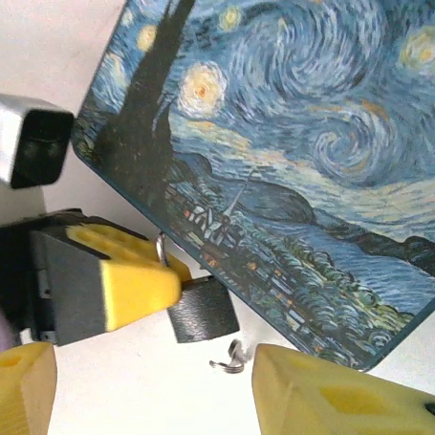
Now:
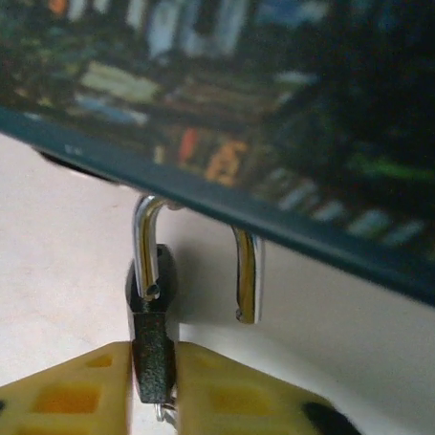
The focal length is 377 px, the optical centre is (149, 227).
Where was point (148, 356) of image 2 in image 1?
moved
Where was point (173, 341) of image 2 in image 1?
on the gripper
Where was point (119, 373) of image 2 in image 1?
on the gripper
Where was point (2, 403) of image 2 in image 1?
on the gripper
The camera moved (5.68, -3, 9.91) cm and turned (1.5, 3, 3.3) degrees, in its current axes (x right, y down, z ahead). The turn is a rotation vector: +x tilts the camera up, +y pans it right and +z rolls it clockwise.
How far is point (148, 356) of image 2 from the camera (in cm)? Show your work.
Match in image 1: it moved, so can't triangulate
Depth ≈ 8.6 cm
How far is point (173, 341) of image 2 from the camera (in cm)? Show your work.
Match in image 1: it moves with the camera, so can't triangulate
Depth ≈ 8.8 cm
